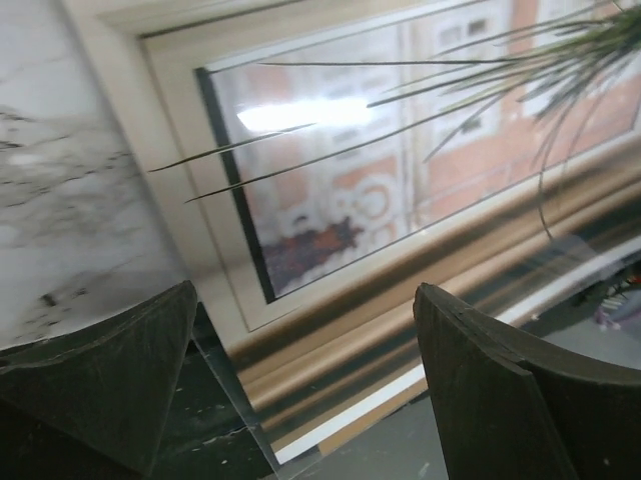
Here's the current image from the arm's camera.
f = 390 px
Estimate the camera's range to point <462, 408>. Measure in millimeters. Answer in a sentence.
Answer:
The distance between the lens and point <462, 408> is 99 millimeters.
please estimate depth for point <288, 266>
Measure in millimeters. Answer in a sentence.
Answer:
Point <288, 266> is at a depth of 174 millimeters.
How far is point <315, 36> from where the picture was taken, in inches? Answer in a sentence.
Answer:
The estimated depth of point <315, 36> from the camera is 5.2 inches.
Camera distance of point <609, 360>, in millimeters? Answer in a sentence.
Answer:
Along the camera's viewing axis, point <609, 360> is 555 millimeters out.
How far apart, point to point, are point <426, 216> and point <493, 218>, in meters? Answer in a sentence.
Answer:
The vector from point <426, 216> to point <493, 218> has a length of 0.057 meters.
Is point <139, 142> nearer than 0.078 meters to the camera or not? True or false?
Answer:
false
